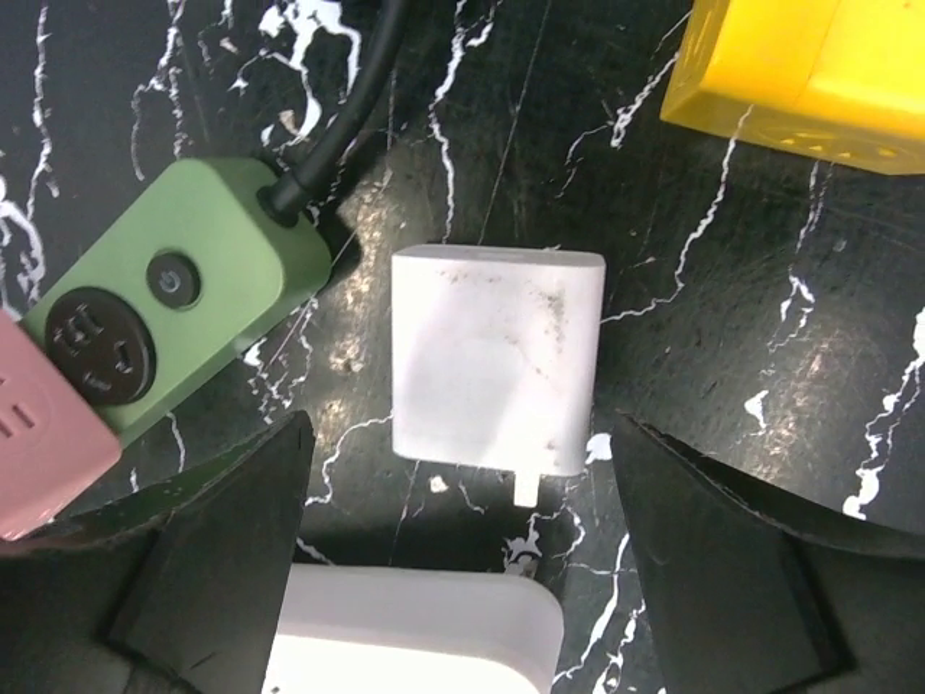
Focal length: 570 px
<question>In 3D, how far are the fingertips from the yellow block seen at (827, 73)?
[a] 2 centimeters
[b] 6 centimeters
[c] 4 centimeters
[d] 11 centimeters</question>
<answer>d</answer>
